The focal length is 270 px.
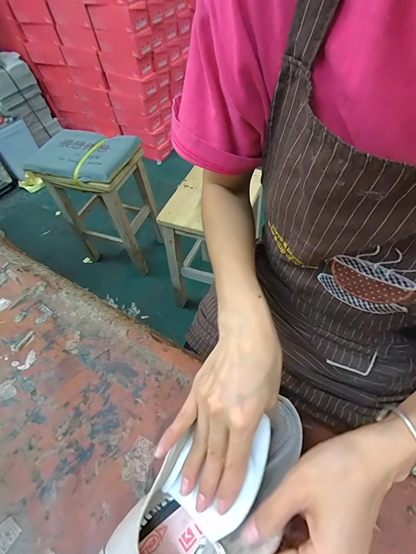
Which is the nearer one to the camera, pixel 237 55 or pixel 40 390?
pixel 237 55

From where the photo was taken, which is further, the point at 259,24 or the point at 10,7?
the point at 10,7

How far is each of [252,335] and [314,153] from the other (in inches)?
6.05

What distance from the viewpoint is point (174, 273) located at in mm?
988

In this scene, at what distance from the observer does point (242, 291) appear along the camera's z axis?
0.908 feet

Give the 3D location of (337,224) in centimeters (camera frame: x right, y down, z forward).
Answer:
(9.7, -4.0, 20.4)

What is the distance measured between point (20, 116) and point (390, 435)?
2.402m

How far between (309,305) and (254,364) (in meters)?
0.143

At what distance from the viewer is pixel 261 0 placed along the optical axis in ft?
0.563

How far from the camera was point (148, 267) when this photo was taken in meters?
1.295

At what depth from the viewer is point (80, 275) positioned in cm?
134.8

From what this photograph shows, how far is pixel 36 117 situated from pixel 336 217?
242.1cm

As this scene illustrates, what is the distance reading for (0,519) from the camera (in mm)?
259

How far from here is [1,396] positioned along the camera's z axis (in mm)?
327

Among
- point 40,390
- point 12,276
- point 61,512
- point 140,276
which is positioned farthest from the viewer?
point 140,276

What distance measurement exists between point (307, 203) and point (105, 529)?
13.27 inches

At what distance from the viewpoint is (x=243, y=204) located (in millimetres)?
353

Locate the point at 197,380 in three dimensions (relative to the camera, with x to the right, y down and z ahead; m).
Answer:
(-0.010, 0.097, 0.255)

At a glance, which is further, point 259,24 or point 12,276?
point 12,276

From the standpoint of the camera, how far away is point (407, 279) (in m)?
0.228

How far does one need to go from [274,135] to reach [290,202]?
0.202 feet

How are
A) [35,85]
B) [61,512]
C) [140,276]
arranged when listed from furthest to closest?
[35,85], [140,276], [61,512]

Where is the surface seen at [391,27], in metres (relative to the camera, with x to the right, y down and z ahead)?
(0.095, -0.129, 0.139)
